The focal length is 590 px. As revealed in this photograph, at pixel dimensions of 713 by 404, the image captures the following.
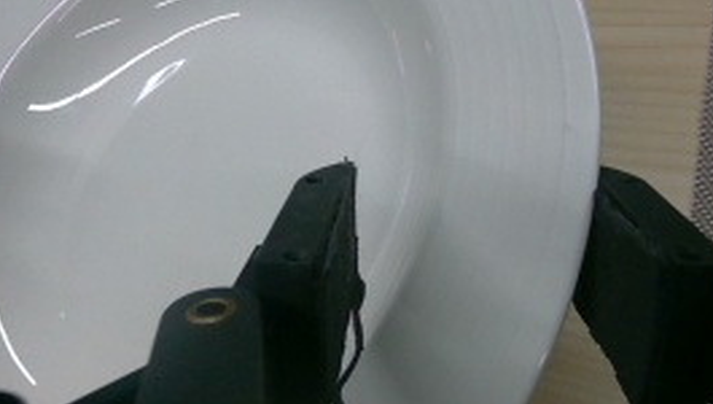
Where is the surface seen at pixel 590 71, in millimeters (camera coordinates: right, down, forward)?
(36, -20, 86)

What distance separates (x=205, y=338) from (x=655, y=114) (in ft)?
0.673

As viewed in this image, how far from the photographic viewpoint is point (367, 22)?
5.72 inches

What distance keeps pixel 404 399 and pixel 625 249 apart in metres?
0.038

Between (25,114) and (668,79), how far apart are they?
231 millimetres

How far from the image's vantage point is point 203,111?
0.178 meters

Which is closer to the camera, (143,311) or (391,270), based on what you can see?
(391,270)

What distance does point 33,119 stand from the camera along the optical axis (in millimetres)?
190

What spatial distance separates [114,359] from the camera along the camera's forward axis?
161mm

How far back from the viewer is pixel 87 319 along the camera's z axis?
0.171 meters

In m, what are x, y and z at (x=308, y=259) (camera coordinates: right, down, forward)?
(-0.006, 0.007, 0.073)

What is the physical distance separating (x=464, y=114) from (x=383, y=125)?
1.67 inches

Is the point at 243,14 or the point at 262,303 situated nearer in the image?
the point at 262,303

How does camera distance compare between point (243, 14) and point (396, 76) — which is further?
point (243, 14)

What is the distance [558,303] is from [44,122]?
0.171m

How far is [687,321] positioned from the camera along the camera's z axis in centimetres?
6.8

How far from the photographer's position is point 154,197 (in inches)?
6.97

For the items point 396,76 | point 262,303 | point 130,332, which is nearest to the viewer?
point 262,303

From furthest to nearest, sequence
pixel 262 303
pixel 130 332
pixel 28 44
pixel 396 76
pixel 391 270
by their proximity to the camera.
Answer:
pixel 28 44 > pixel 130 332 > pixel 396 76 > pixel 391 270 > pixel 262 303

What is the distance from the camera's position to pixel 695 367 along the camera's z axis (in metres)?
0.070

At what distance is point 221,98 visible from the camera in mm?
176

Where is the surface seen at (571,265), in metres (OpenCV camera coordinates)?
(0.031, 0.009, 0.082)

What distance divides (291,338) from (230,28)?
13.0 cm
